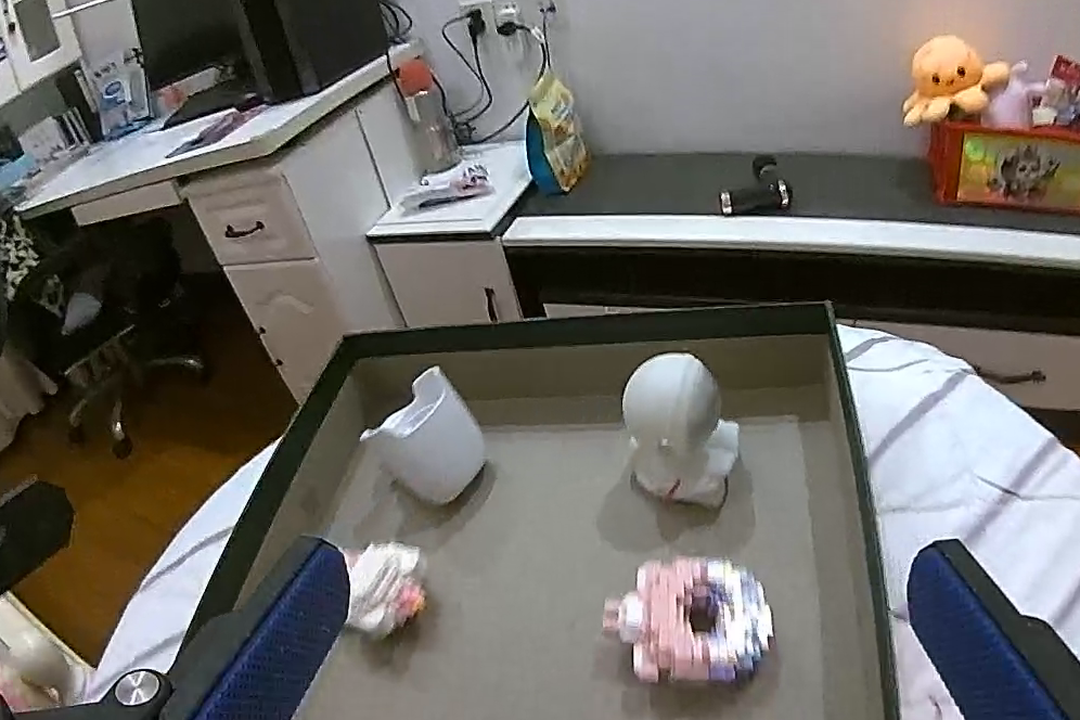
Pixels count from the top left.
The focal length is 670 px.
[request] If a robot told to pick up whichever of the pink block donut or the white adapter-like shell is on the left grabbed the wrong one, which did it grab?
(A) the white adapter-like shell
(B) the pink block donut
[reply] (B)
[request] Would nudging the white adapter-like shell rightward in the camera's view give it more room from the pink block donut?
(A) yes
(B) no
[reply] (B)
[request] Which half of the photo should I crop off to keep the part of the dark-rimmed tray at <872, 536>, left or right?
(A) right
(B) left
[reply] (B)
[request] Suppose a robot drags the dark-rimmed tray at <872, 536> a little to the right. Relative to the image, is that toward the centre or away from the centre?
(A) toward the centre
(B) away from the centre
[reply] (B)
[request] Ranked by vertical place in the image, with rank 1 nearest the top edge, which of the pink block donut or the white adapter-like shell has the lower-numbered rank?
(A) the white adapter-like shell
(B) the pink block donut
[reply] (A)
